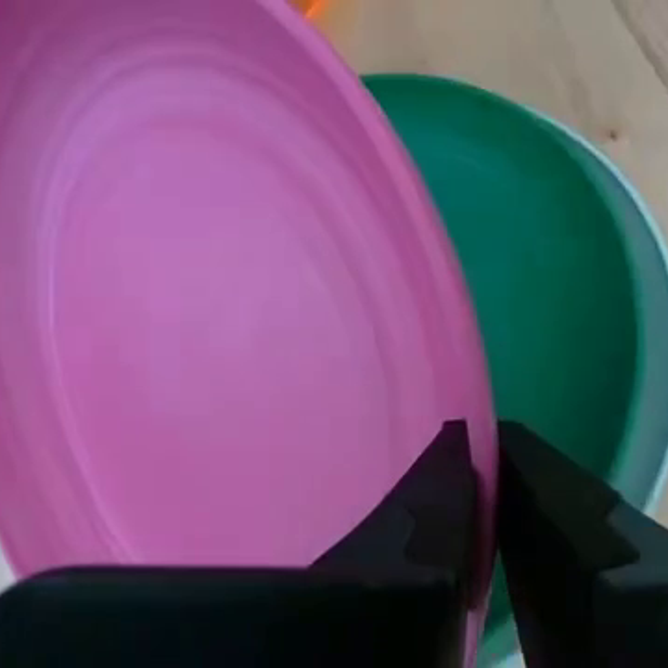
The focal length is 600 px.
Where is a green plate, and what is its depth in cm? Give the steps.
Pixel: (568, 269)
Opposite edges: (485, 91), (650, 504)
Size in pixels = √((650 - 485)² + (504 - 91)²) = 445 px
True size ≈ 16.8 cm
Distance from the camera = focal length × true size / size in pixels = 600 × 16.8 / 445 = 22.7 cm
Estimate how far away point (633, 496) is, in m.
0.187
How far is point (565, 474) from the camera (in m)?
0.081
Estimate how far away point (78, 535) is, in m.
0.178
